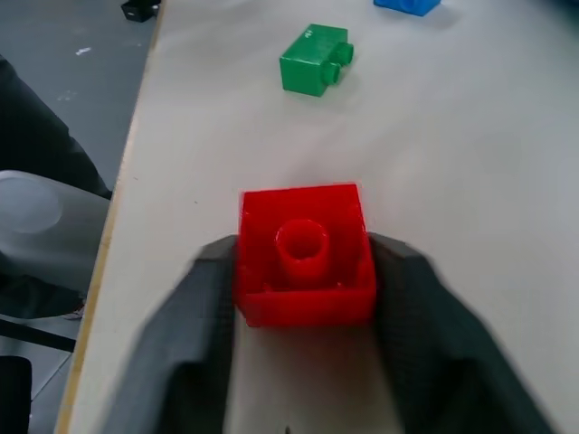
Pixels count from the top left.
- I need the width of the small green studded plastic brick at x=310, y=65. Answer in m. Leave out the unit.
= 0.025
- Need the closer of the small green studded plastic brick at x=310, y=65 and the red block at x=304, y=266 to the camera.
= red block
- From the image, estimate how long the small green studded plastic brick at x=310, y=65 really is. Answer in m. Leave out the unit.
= 0.037
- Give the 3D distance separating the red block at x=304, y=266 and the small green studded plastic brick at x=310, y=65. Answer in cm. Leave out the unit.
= 9.8
